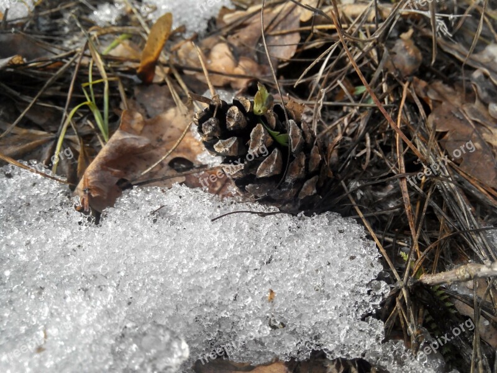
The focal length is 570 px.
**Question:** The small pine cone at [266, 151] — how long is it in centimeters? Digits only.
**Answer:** 4.7

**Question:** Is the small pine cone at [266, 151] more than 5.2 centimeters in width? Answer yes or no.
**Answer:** no

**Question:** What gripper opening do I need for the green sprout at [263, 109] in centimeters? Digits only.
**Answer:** 0.6

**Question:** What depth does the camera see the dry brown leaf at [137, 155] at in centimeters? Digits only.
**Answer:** 21.7

